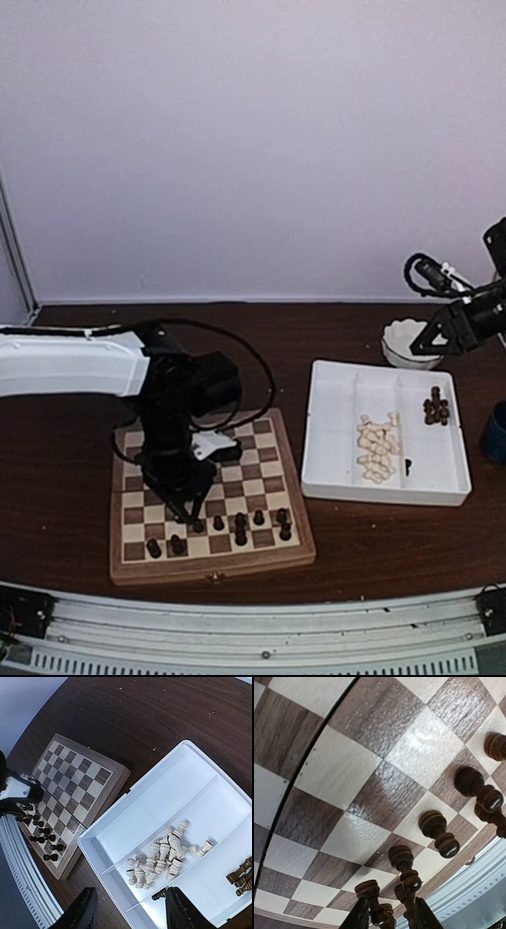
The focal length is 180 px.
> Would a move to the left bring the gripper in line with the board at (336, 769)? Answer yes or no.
Yes
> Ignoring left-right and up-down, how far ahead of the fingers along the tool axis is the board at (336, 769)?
1.1 cm
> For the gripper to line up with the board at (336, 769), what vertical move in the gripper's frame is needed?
7.2 cm up
